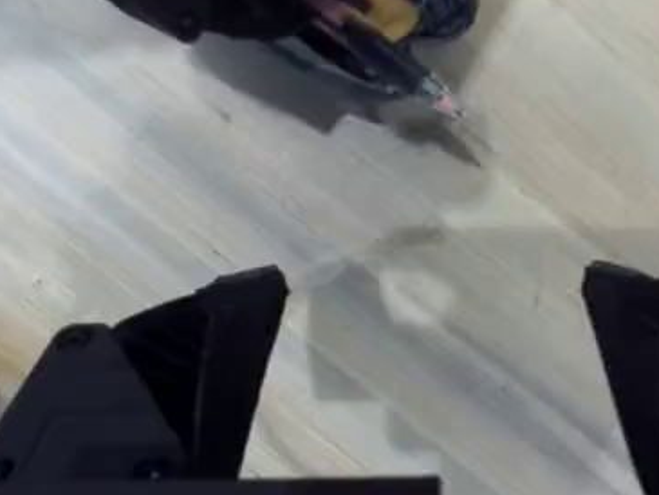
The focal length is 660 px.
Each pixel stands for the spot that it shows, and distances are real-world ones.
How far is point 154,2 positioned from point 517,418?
0.287 m

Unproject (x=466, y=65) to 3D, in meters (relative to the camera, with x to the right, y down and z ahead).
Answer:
(0.076, -0.101, 0.359)

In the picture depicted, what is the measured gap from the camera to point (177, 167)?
1.254ft

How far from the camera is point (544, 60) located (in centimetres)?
35.4

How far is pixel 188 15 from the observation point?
20.1 cm

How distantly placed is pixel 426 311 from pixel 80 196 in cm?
20.2

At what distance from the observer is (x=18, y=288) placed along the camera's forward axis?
397mm

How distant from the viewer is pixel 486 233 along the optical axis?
364 mm

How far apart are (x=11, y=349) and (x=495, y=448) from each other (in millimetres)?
277

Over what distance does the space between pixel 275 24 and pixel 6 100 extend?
8.51 inches

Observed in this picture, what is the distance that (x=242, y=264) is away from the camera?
381 mm

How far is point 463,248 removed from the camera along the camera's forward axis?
366 millimetres

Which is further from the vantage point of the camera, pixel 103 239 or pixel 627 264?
pixel 103 239

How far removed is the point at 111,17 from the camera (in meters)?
0.382

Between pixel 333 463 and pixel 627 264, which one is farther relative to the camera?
pixel 333 463

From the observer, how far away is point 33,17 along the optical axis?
0.386 m

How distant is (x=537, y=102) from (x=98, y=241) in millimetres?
256

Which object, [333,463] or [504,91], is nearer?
[504,91]

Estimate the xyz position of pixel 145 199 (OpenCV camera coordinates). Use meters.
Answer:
(-0.100, -0.027, 0.386)

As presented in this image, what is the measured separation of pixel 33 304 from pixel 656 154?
0.359 metres

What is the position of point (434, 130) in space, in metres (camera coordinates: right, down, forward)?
(0.059, -0.065, 0.364)
